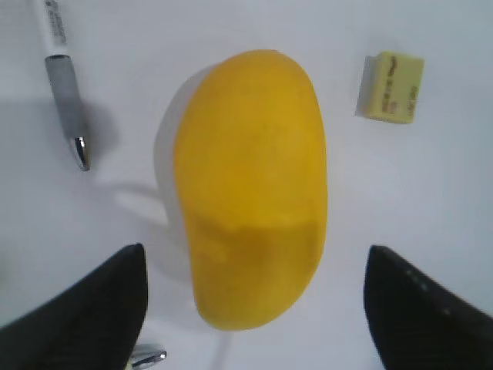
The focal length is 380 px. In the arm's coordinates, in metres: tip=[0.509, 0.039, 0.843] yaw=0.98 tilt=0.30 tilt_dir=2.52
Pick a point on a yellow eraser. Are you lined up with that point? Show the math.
Yellow eraser: at (392, 86)
Where the gripper would land: (253, 259)
Error right in the image: about 0.067 m
Error up in the image: about 0.072 m
Image right, in the arm's axes = (cos(yaw), sin(yaw)) = (cos(0.98), sin(0.98)) = (0.557, 0.830)
Image up, in the arm's axes = (-sin(yaw), cos(yaw)) = (-0.830, 0.557)
Move = error right * image right + error up * image up = 0.067 * (0.557, 0.830) + 0.072 * (-0.830, 0.557) = (-0.022, 0.096) m
New position = tip + move = (0.509, 0.039) + (-0.022, 0.096) = (0.487, 0.135) m
Distance to move = sqrt((-0.022)^2 + 0.096^2) = 0.098 m
Lined up (within 0.02 m)? 0.098 >= 0.02, so no
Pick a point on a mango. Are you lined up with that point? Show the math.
Mango: at (250, 184)
Where the gripper would land: (253, 259)
Error right in the image: about -0.001 m
Error up in the image: about 0.028 m
Image right, in the arm's axes = (cos(yaw), sin(yaw)) = (cos(0.98), sin(0.98)) = (0.557, 0.830)
Image up, in the arm's axes = (-sin(yaw), cos(yaw)) = (-0.830, 0.557)
Move = error right * image right + error up * image up = -0.001 * (0.557, 0.830) + 0.028 * (-0.830, 0.557) = (-0.024, 0.015) m
New position = tip + move = (0.509, 0.039) + (-0.024, 0.015) = (0.485, 0.054) m
Distance to move = sqrt((-0.024)^2 + 0.015^2) = 0.028 m
Lined up (within 0.02 m)? 0.028 >= 0.02, so no
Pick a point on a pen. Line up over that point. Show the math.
Pen: at (63, 84)
Where the gripper would land: (253, 259)
Error right in the image: about -0.088 m
Error up in the image: about 0.070 m
Image right, in the arm's axes = (cos(yaw), sin(yaw)) = (cos(0.98), sin(0.98)) = (0.557, 0.830)
Image up, in the arm's axes = (-sin(yaw), cos(yaw)) = (-0.830, 0.557)
Move = error right * image right + error up * image up = -0.088 * (0.557, 0.830) + 0.070 * (-0.830, 0.557) = (-0.107, -0.034) m
New position = tip + move = (0.509, 0.039) + (-0.107, -0.034) = (0.402, 0.005) m
Distance to move = sqrt((-0.107)^2 + (-0.034)^2) = 0.112 m
Already lined up (within 0.02 m)? 0.112 >= 0.02, so no
